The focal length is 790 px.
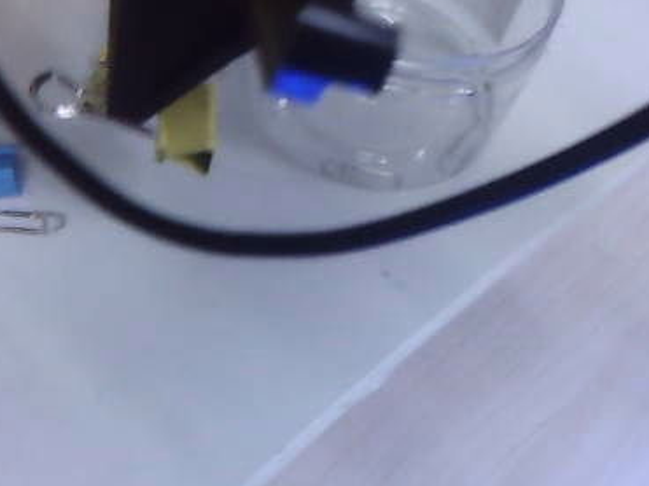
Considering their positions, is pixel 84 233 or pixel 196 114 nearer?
pixel 196 114

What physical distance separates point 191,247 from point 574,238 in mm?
187

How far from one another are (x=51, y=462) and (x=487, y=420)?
166mm

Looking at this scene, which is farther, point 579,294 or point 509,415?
point 579,294

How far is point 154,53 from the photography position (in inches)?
8.04

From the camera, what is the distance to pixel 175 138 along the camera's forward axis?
0.219m

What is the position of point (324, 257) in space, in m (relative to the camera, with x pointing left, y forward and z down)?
(0.000, 0.268, 0.005)

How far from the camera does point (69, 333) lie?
0.243 meters

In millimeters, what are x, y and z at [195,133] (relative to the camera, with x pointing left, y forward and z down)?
(35, 219, -30)

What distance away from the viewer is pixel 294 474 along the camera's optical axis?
290 millimetres

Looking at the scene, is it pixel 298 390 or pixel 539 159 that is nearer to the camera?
pixel 298 390

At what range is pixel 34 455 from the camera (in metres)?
0.225

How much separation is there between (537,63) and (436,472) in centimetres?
17.0

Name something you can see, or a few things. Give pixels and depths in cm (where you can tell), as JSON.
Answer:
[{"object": "black cable", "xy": [492, 187]}, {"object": "jar", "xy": [474, 21], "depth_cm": 33.3}]

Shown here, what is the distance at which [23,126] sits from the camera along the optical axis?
0.268 m

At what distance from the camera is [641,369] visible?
1.097ft

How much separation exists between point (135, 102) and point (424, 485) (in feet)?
0.575

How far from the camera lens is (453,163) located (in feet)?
0.971
